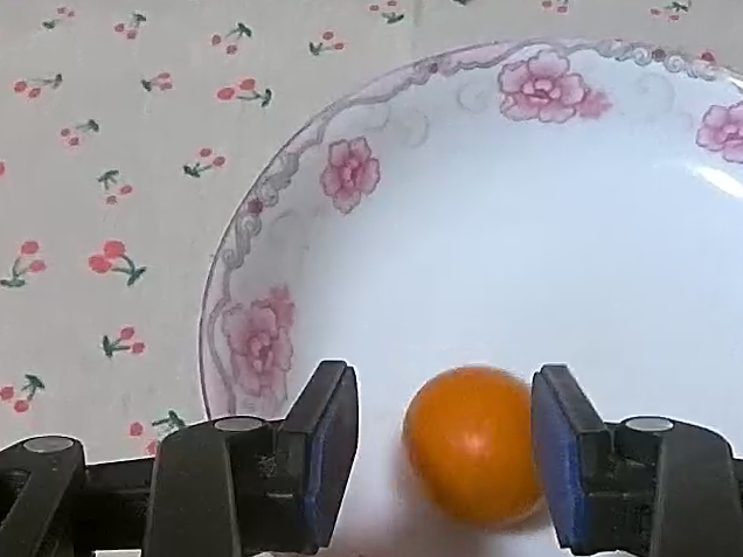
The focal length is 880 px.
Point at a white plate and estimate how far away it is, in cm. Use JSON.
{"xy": [632, 215], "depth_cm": 24.7}
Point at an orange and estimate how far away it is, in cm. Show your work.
Pixel: (470, 416)
Edge pixels: (461, 367), (479, 525)
Apparent size = sqrt((479 - 461)^2 + (525 - 367)^2) = 159 px
Physical size: about 3.5 cm
Distance from the camera = focal length * physical size / apparent size = 880 * 3.5 / 159 = 19.4 cm
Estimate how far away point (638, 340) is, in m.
0.222
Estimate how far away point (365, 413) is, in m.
0.204
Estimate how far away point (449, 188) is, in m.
0.247
